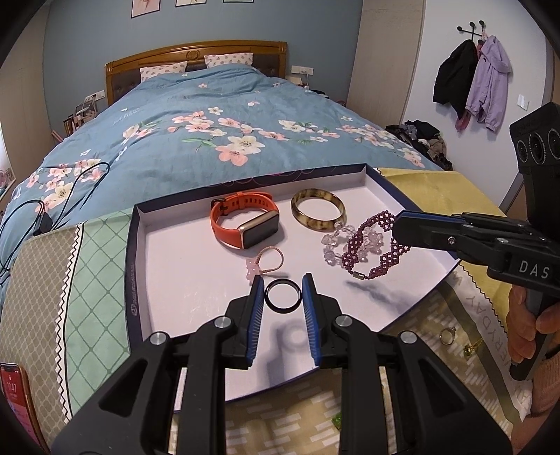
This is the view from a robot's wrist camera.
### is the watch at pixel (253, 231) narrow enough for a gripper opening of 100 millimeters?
yes

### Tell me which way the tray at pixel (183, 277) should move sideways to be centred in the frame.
right

